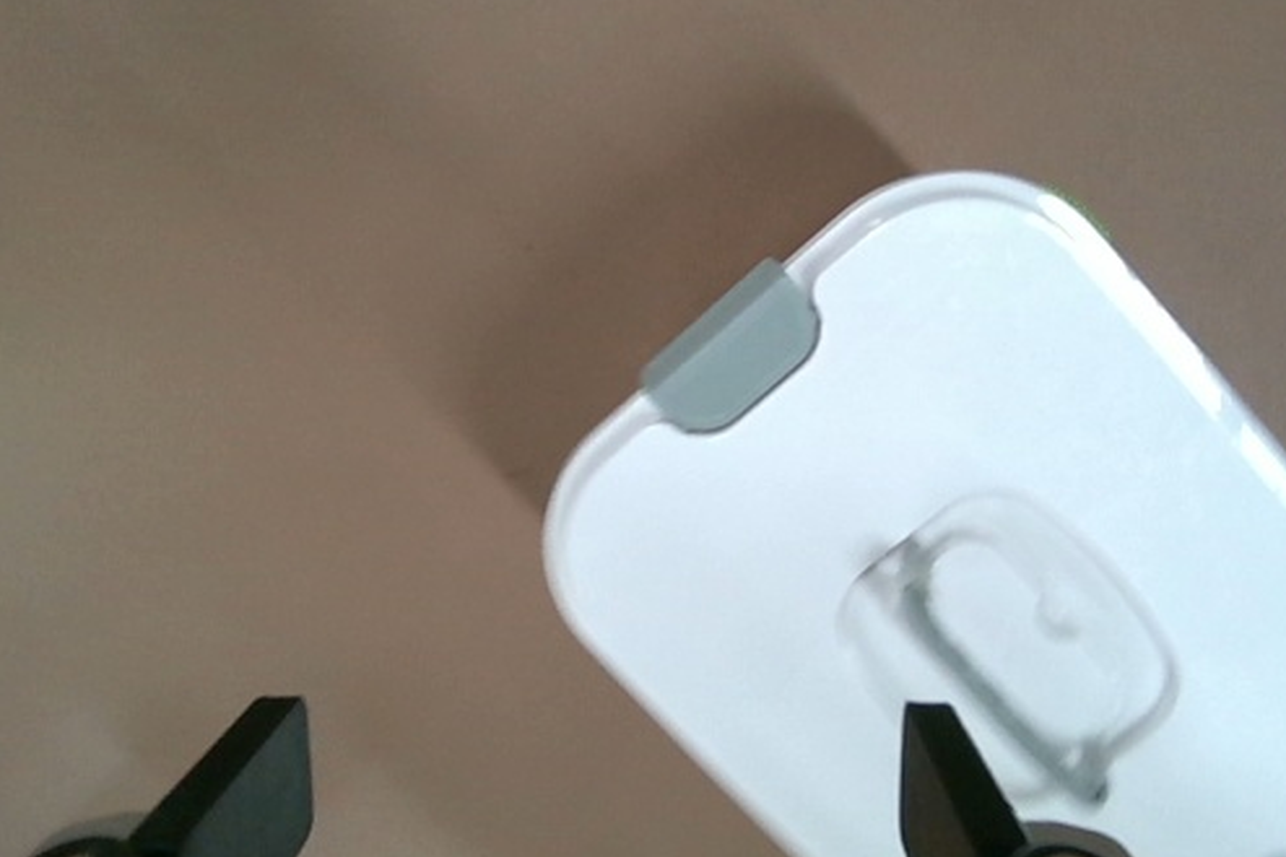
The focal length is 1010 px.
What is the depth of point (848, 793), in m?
0.390
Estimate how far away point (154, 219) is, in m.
0.506
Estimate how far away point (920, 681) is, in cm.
37.6
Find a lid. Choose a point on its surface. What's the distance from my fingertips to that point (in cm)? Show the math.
Where the fingertips would meet: pixel (604, 755), depth: about 16.4 cm
Lid: pixel (939, 466), depth: about 35.5 cm
Forward = object depth - fingertip depth = 35.5 - 16.4 = 19.1 cm
Right of the fingertips: about 10.6 cm
Down from the fingertips: about -3.0 cm
Straight-line distance = sqrt(forward^2 + right^2 + down^2) = sqrt(19.1^2 + 10.6^2 + (-3.0)^2) = 22.0 cm
